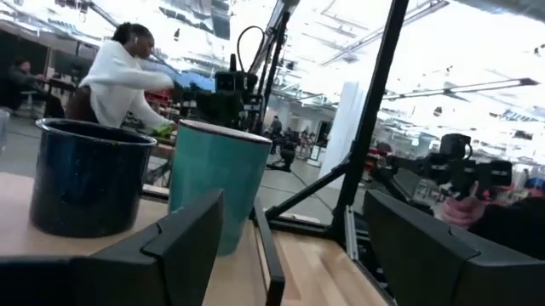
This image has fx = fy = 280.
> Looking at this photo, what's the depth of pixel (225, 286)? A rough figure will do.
9 inches
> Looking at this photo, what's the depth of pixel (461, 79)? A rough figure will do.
162 inches
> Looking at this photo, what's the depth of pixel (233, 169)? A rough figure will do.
10 inches
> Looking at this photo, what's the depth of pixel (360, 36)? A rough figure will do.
171 inches
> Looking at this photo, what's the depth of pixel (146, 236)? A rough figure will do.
3 inches
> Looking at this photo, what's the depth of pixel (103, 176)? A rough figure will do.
9 inches
